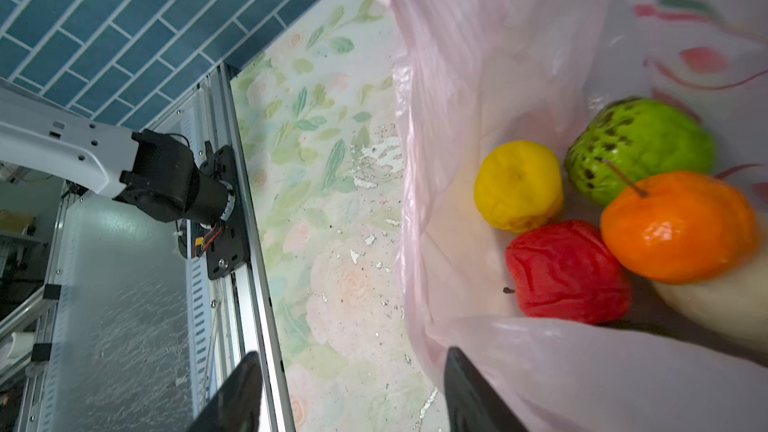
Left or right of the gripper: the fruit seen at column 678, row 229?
Right.
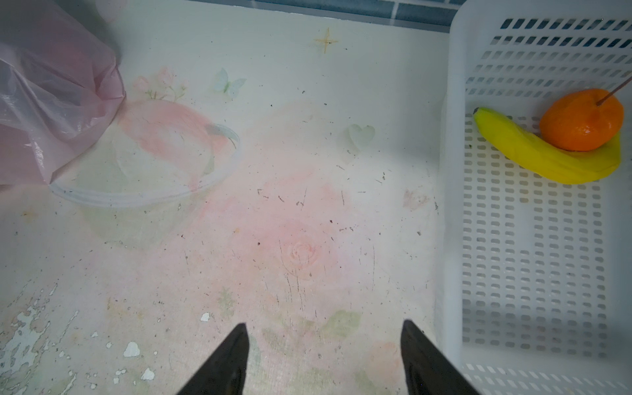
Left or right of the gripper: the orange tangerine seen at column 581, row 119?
Right.
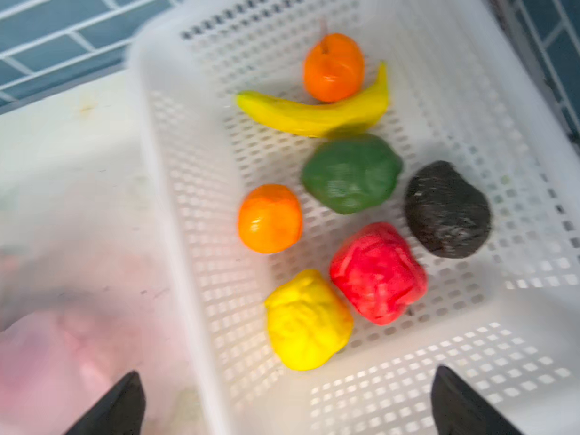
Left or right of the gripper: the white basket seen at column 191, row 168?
Left.
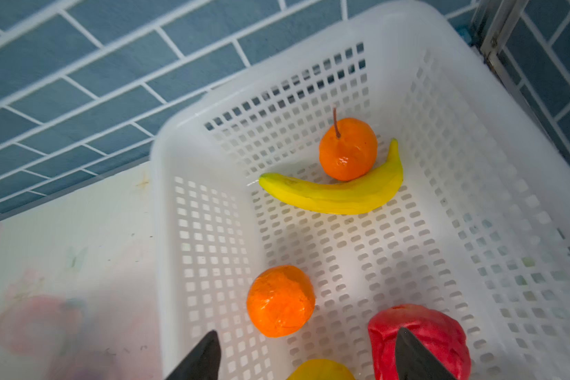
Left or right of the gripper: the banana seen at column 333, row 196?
Right.
